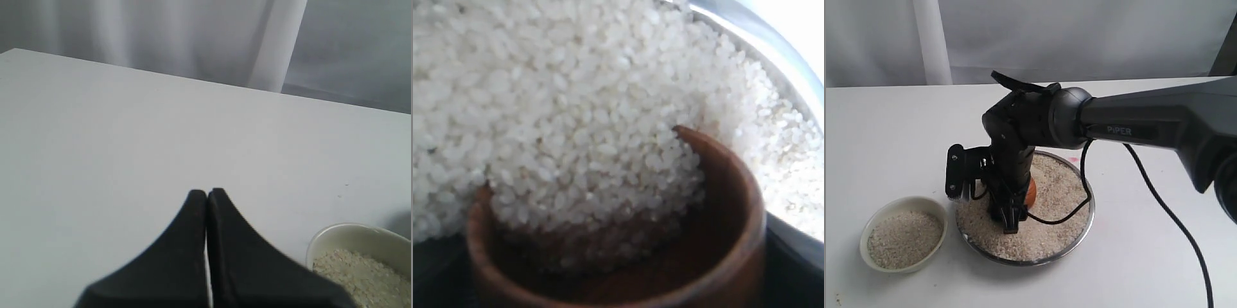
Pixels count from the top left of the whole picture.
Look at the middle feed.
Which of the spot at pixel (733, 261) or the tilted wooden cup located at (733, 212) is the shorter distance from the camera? spot at pixel (733, 261)
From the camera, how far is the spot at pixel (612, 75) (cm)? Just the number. 9.3
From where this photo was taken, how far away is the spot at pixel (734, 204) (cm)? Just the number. 9.2
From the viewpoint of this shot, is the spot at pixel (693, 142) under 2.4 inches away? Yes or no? no
